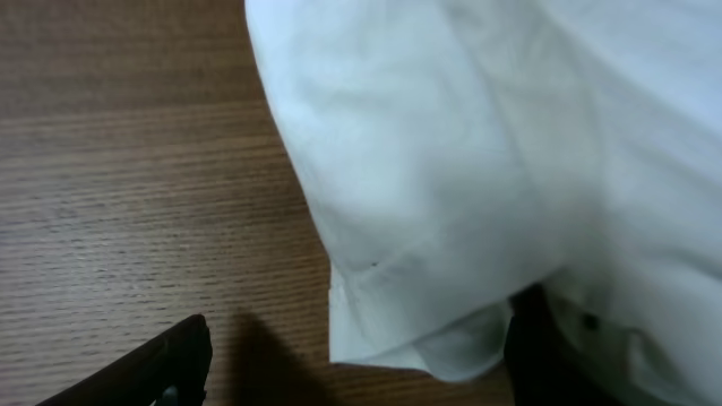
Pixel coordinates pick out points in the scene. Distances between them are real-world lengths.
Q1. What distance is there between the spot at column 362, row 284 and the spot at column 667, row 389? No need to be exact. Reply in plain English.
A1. The estimated distance from the spot at column 667, row 389 to the spot at column 362, row 284 is 11 cm.

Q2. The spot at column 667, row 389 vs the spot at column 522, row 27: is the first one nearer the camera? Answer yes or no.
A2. yes

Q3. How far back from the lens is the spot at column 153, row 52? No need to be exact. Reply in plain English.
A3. From where the picture was taken, the spot at column 153, row 52 is about 13 cm away.

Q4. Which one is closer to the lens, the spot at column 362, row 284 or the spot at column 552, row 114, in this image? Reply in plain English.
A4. In this photo, of the spot at column 362, row 284 and the spot at column 552, row 114, the one closer to the camera is the spot at column 362, row 284.

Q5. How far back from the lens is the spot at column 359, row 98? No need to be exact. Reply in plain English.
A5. The depth of the spot at column 359, row 98 is 14 cm.

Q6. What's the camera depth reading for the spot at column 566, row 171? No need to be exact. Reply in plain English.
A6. From the lens, the spot at column 566, row 171 is about 14 cm away.

